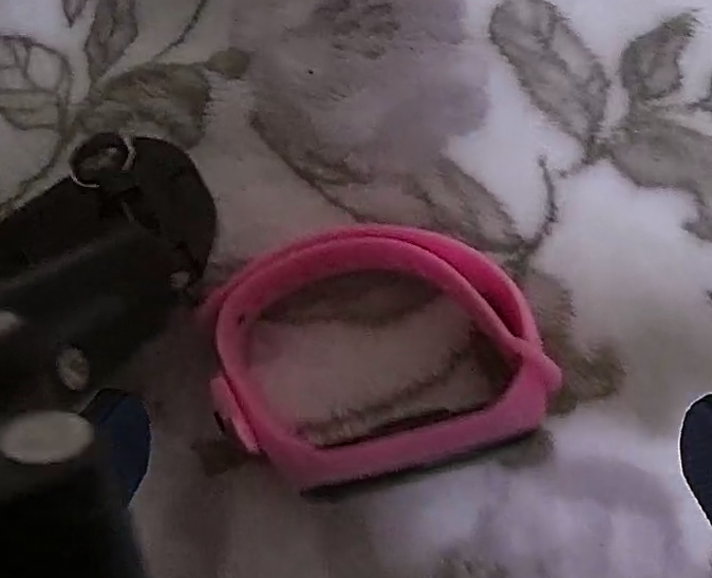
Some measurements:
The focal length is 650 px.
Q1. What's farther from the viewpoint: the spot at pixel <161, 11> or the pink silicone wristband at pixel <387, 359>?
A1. the spot at pixel <161, 11>

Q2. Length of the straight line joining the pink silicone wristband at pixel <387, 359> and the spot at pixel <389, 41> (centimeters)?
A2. Around 7.6cm.

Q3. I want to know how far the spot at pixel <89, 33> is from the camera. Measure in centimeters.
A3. Roughly 16.1cm.

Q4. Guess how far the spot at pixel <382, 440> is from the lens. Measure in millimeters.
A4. About 107mm from the camera.

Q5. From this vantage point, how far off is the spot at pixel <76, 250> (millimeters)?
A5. Close to 91mm.

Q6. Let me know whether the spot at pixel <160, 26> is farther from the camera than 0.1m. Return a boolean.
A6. true

